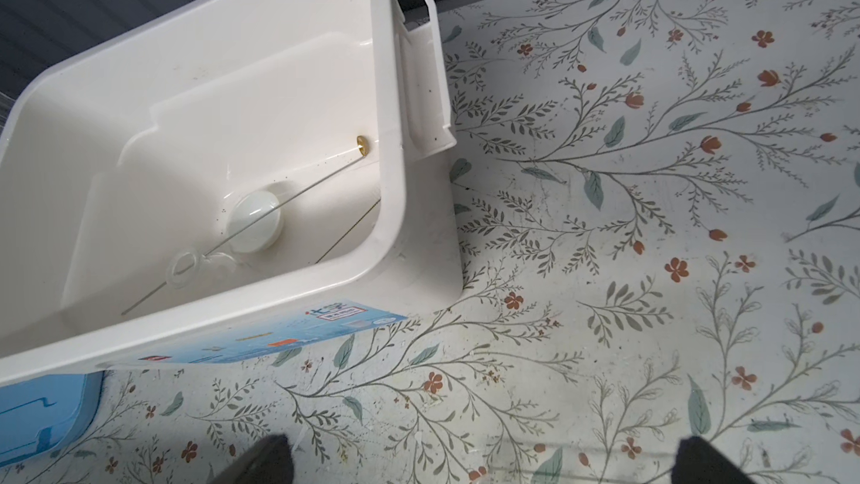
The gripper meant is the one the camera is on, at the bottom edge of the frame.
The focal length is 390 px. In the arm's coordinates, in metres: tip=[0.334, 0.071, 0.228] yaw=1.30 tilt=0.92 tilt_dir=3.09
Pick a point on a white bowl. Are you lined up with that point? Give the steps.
White bowl: pixel (254, 220)
Where the gripper would land, going straight down: (558, 433)
Error right in the picture ≈ -0.292 m
Error up in the picture ≈ 0.187 m
Picture right, in the arm's axes = (cos(yaw), sin(yaw)) = (cos(1.30), sin(1.30)) = (0.267, 0.964)
Picture up, in the arm's axes = (-sin(yaw), cos(yaw)) = (-0.964, 0.267)
Move = error right · picture right + error up · picture up = -0.292 · (0.267, 0.964) + 0.187 · (-0.964, 0.267) = (-0.258, -0.232) m
New position = tip + move = (0.334, 0.071) + (-0.258, -0.232) = (0.076, -0.161) m
Distance to move = √((-0.258)² + (-0.232)²) = 0.347 m
Lined up (within 0.02 m)? 0.347 ≥ 0.02, so no
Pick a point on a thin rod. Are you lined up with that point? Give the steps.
Thin rod: pixel (297, 195)
Where the gripper would land, going straight down: (558, 433)
Error right in the picture ≈ -0.260 m
Error up in the picture ≈ 0.218 m
Picture right, in the arm's axes = (cos(yaw), sin(yaw)) = (cos(1.30), sin(1.30)) = (0.267, 0.964)
Picture up, in the arm's axes = (-sin(yaw), cos(yaw)) = (-0.964, 0.267)
Move = error right · picture right + error up · picture up = -0.260 · (0.267, 0.964) + 0.218 · (-0.964, 0.267) = (-0.280, -0.192) m
New position = tip + move = (0.334, 0.071) + (-0.280, -0.192) = (0.054, -0.121) m
Distance to move = √((-0.280)² + (-0.192)²) = 0.340 m
Lined up (within 0.02 m)? 0.340 ≥ 0.02, so no
